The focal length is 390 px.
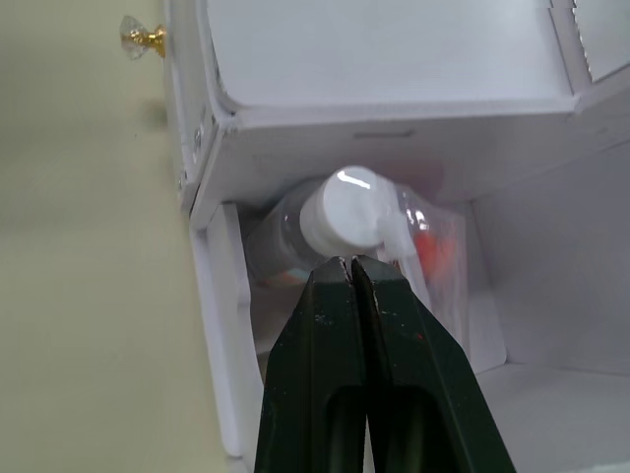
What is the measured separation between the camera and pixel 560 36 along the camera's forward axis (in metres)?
0.127

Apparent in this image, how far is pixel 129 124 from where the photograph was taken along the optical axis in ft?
0.653

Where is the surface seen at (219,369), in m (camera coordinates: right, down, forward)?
(-0.046, 0.065, 0.185)

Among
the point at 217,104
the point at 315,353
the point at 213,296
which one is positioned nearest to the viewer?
the point at 315,353

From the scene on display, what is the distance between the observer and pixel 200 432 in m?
0.184

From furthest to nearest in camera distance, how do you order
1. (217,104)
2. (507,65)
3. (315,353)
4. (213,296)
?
(213,296) > (507,65) > (217,104) > (315,353)

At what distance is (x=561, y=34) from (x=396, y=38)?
0.202ft

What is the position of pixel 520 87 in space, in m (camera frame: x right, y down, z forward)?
(0.064, -0.046, 0.120)

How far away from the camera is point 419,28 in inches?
4.48

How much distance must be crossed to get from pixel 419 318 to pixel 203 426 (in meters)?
0.158

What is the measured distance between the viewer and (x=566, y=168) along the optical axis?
0.191m

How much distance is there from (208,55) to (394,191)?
0.064 m

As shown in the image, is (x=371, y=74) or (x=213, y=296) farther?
(x=213, y=296)

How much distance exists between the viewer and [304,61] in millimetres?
98

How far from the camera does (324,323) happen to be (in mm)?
65

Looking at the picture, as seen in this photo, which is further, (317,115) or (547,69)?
(547,69)

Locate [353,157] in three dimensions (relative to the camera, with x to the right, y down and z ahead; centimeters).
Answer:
(1.2, -2.4, 12.4)

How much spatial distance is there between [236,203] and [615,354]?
186 millimetres

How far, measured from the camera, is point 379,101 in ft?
0.335

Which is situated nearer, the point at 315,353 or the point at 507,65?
the point at 315,353

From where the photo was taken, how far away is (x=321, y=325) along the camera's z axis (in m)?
0.065

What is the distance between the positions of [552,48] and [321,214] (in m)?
0.099

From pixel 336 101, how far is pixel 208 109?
0.032 meters
